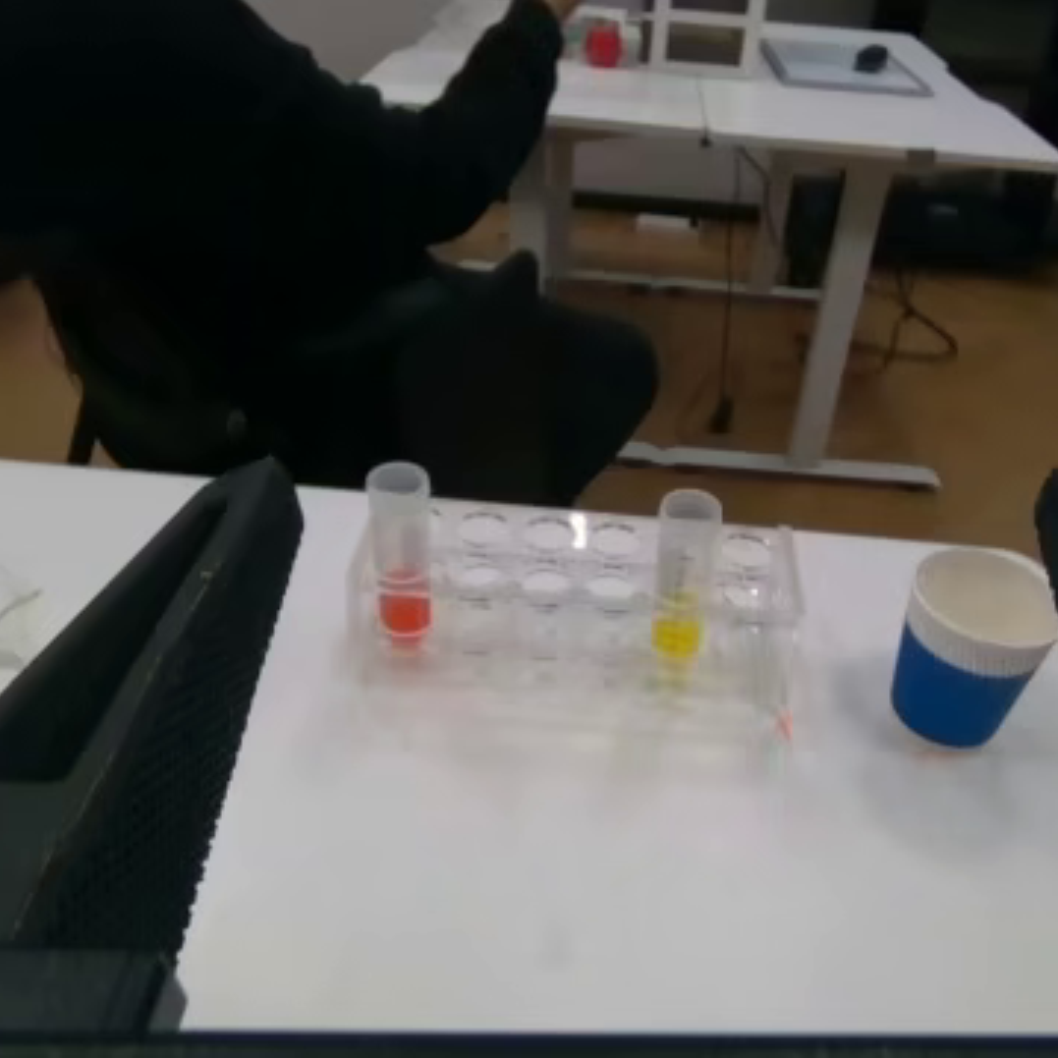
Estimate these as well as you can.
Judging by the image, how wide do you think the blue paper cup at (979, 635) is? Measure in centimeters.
6.4 centimeters
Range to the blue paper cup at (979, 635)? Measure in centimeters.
48.7 centimeters
